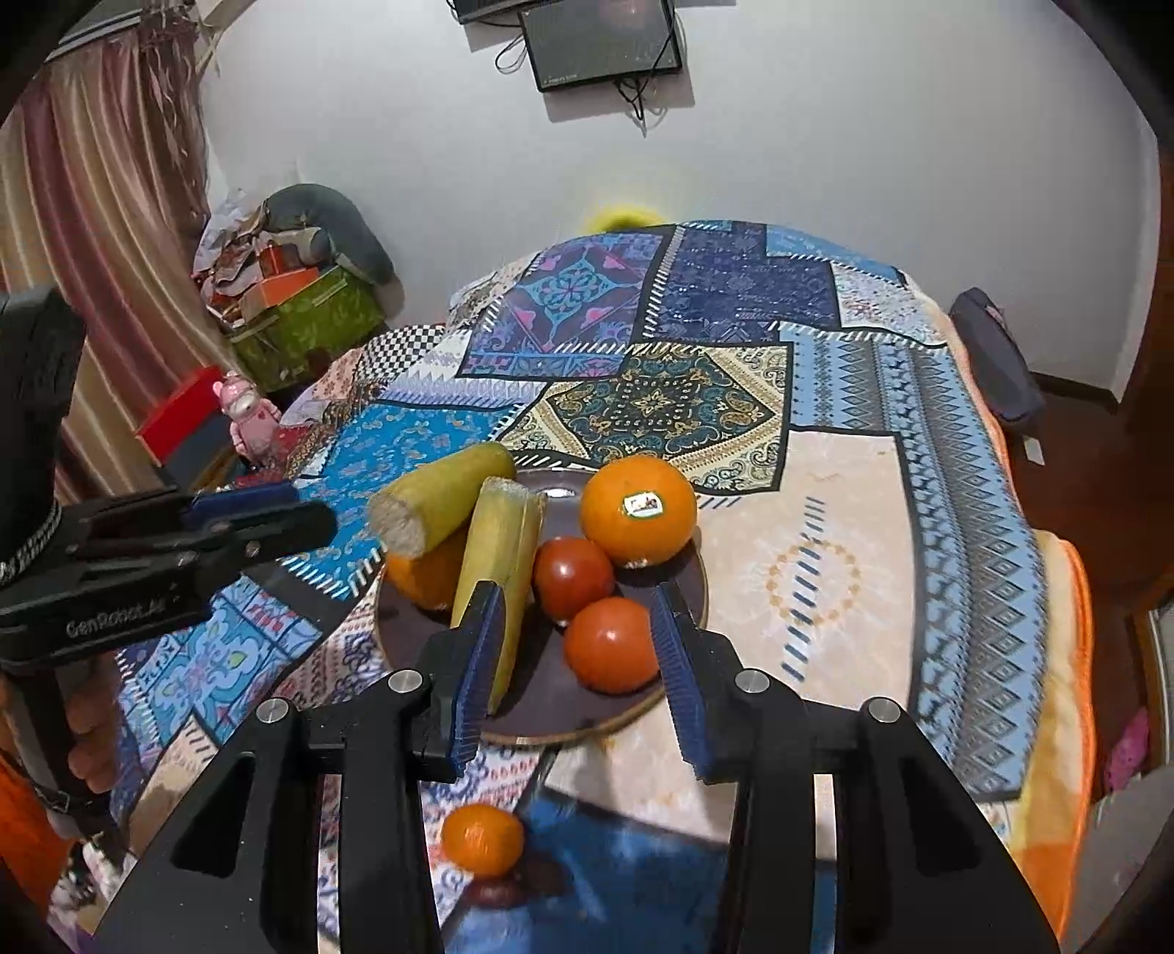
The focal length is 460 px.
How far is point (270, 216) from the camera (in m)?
1.178
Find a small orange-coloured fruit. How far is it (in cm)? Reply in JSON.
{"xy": [637, 508], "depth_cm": 23.7}
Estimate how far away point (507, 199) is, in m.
1.200
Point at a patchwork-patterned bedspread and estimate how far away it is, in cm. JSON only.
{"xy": [870, 551], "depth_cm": 21.4}
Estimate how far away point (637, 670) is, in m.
0.194
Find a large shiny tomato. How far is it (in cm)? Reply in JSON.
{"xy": [609, 654], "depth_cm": 19.5}
